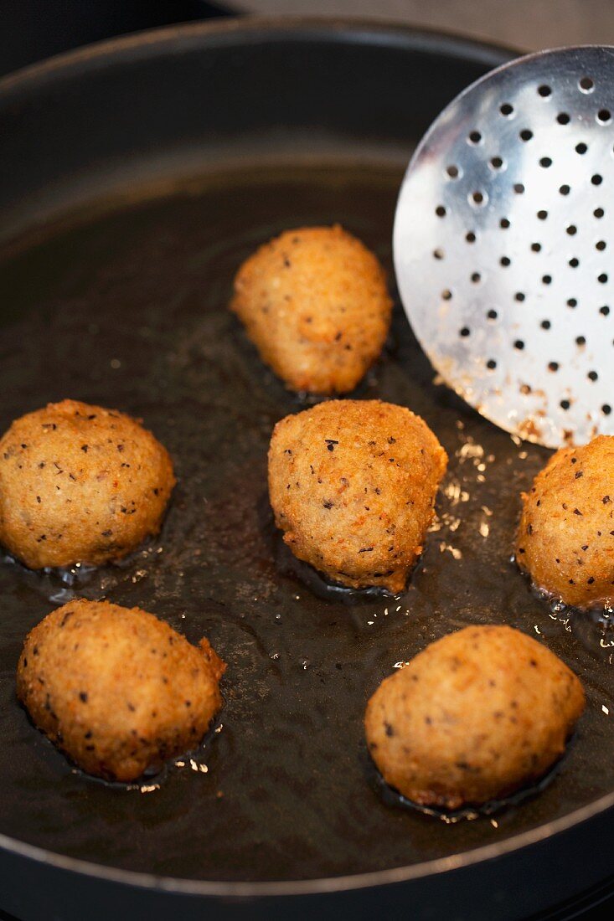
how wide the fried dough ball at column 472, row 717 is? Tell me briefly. 3.8 cm, roughly.
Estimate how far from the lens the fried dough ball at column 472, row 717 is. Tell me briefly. Around 36.6 cm.
